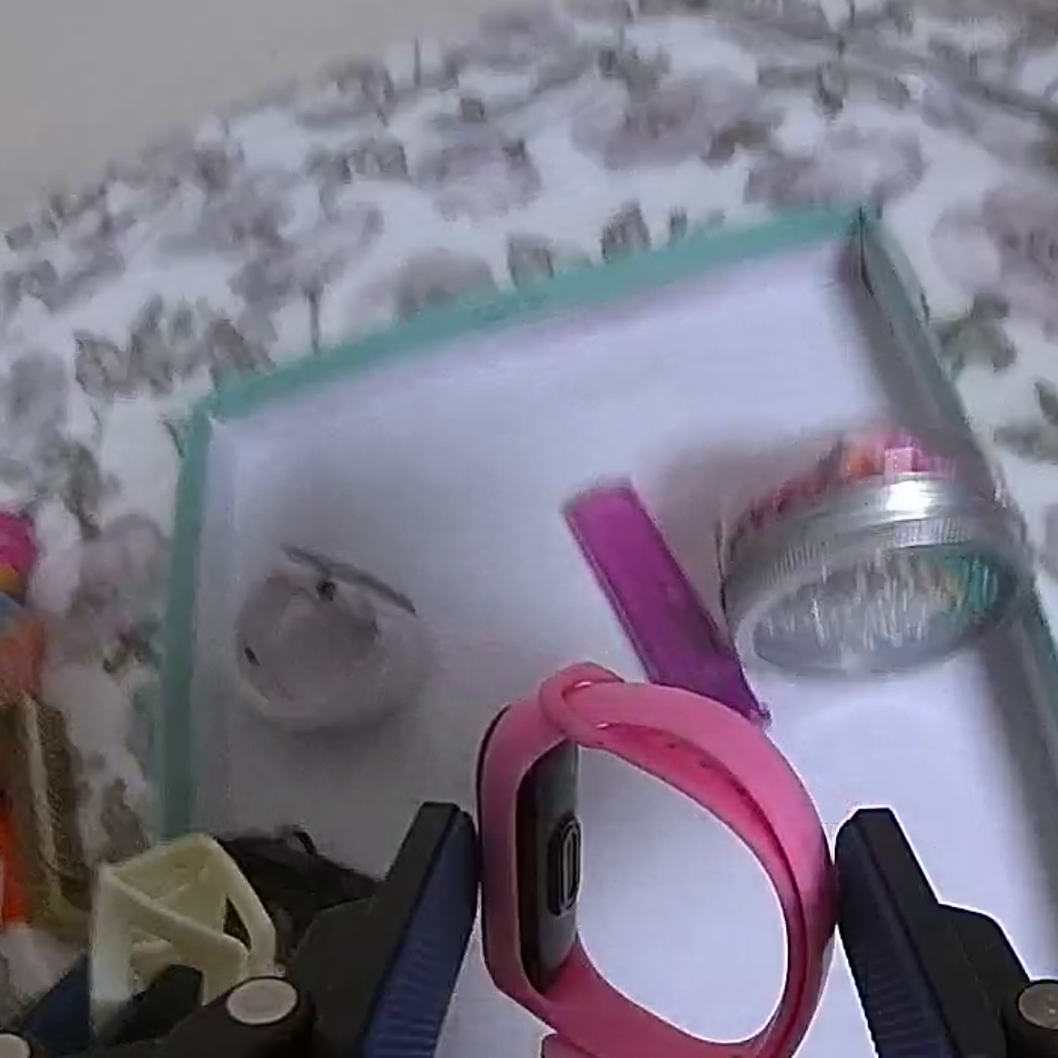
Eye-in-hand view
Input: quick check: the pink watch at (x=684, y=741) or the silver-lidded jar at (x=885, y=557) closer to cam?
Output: the pink watch
